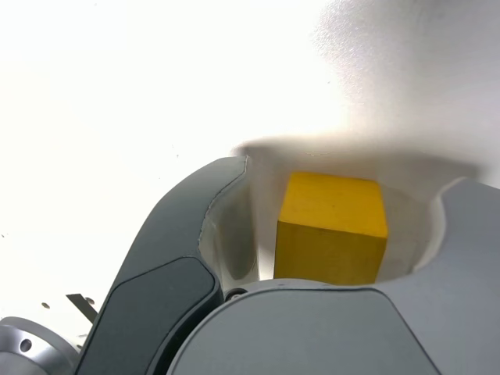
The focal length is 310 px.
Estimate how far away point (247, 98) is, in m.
0.135
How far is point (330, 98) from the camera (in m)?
0.126
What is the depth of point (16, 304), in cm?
30.6
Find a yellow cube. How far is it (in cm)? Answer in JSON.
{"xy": [332, 226], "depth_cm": 11.3}
